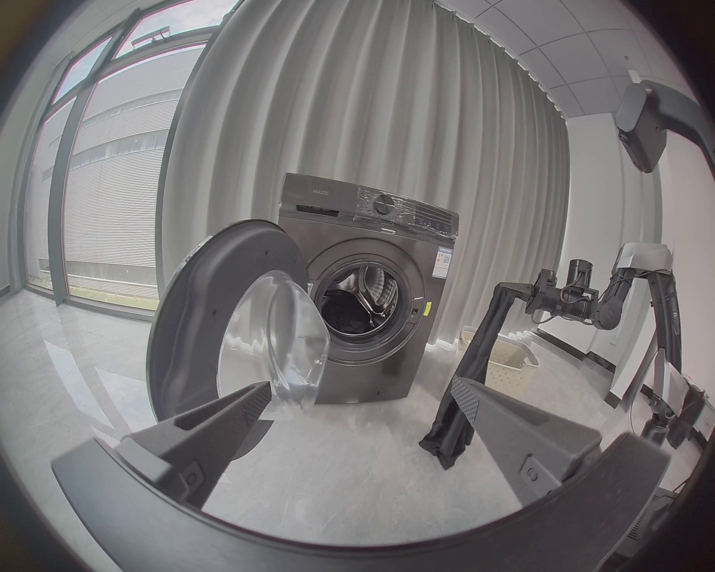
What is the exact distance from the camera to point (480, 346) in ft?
1.199

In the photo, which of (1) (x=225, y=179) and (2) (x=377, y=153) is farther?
(2) (x=377, y=153)

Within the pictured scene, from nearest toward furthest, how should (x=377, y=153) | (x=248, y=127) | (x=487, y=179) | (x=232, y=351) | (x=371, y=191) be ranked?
(x=232, y=351) → (x=371, y=191) → (x=248, y=127) → (x=377, y=153) → (x=487, y=179)

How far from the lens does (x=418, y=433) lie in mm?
645

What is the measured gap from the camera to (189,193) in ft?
2.194

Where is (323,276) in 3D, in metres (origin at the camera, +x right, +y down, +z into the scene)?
(-0.101, -0.029, 0.578)

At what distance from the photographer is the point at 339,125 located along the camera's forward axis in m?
0.790

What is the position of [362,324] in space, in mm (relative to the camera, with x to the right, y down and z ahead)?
(23, 167, 824)

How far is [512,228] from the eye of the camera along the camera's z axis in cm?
124.1

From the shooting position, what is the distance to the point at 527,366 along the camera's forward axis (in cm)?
59.5

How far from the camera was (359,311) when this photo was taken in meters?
0.865

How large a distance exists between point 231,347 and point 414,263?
559mm

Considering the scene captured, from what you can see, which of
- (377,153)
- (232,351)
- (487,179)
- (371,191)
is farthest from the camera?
(487,179)

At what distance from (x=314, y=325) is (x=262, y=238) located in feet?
0.780

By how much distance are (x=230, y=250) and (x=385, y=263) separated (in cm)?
47.1

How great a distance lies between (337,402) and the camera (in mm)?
731

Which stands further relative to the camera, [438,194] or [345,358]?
[438,194]

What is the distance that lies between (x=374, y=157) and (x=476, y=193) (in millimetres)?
722

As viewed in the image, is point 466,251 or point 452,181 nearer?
point 452,181

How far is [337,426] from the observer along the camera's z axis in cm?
64.2

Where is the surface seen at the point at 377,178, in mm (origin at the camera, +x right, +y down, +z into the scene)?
(107, -556, 919)

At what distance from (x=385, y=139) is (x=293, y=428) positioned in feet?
4.482

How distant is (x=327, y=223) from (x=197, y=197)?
0.705 meters
